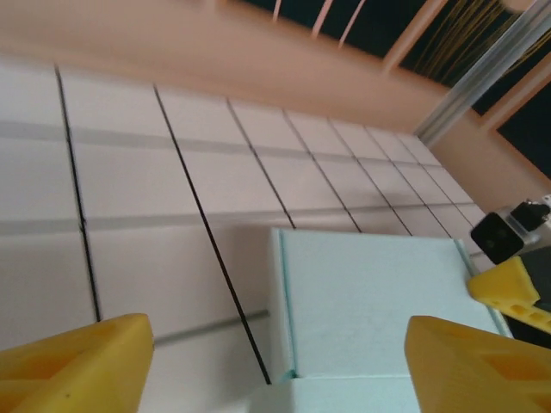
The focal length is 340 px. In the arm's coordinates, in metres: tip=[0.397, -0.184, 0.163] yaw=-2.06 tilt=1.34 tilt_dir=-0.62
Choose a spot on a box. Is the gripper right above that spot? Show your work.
Box: pixel (379, 301)
Where the gripper would land: below the picture
Offset right in the picture ≈ 0.115 m
Offset up in the picture ≈ 0.084 m
Picture right, in the arm's axes = (cos(yaw), sin(yaw)) = (cos(-2.06), sin(-2.06)) = (-0.470, -0.883)
Picture up, in the arm's axes = (-sin(yaw), cos(yaw)) = (0.883, -0.470)
Move = offset right × picture right + offset up × picture up = 0.115 × (-0.470, -0.883) + 0.084 × (0.883, -0.470) = (0.020, -0.141) m
Target = tip + move = (0.397, -0.184) + (0.020, -0.141) = (0.417, -0.325) m
Distance to move = √(0.020² + (-0.141)²) = 0.142 m
Lined up (within 0.02 m)? 0.142 ≥ 0.02, so no
